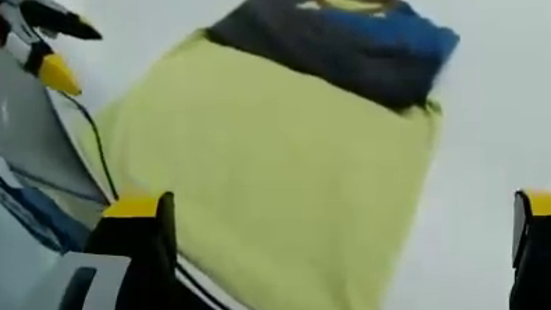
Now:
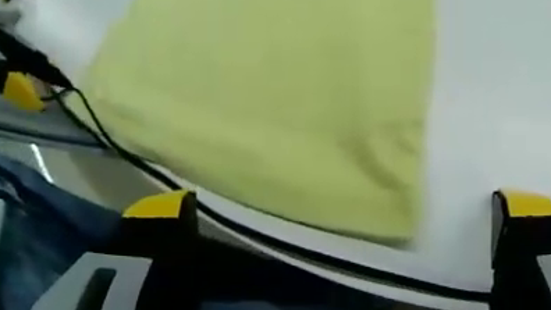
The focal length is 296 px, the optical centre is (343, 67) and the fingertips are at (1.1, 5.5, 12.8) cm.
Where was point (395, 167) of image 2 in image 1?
out of view
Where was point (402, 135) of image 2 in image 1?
[369, 291]
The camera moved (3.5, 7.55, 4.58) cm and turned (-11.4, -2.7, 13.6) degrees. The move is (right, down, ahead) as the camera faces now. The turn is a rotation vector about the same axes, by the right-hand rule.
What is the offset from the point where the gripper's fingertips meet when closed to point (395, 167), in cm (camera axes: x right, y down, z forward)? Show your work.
Same point in image 1: out of view, so can't triangulate
Depth by eye ≈ 12.9 cm
Right of the camera ≈ 2.4 cm
Down from the camera ≈ 4.6 cm
From the fingertips = (right, down, depth) - fingertips = (2.4, 4.6, 12.9) - (1.1, 5.5, 12.8) = (1.3, -0.9, 0.1) cm
Would closing now pinch that exact spot? yes
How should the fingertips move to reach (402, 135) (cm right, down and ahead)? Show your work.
Same point in image 1: (369, 291)
Lens distortion: too large to triangulate
Depth by eye ≈ 13.8 cm
Right of the camera ≈ 2.9 cm
Down from the camera ≈ 3.3 cm
From the fingertips = (right, down, depth) - fingertips = (2.9, 3.3, 13.8) - (1.1, 5.5, 12.8) = (1.8, -2.2, 1.0) cm
Would closing now pinch that exact spot? no
